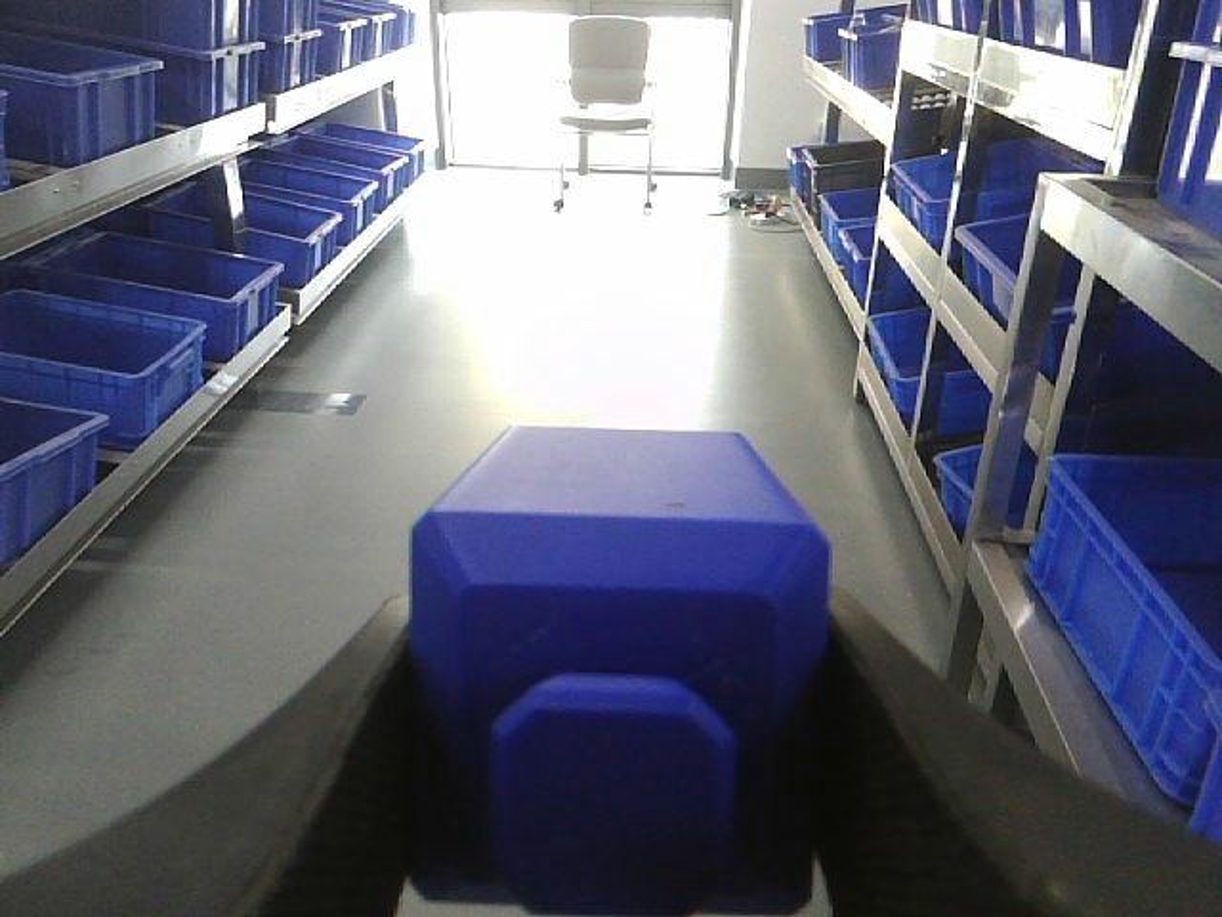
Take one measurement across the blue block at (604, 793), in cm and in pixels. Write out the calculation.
Physical span ≈ 2.3 cm
Edges: (491, 791), (733, 797)
Span in the image = √((733 − 491)² + (797 − 791)²) = 242 px
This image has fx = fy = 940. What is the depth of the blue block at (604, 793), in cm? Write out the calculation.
Depth = focal length × physical span / span in the image = 940 × 2.3 / 242 = 8.9 cm
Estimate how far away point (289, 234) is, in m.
3.06
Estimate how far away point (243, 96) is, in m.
2.31
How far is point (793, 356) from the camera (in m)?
2.93
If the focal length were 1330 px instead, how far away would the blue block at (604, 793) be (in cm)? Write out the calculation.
Depth = focal length × physical span / span in the image = 1330 × 2.3 / 242 = 12.6 cm
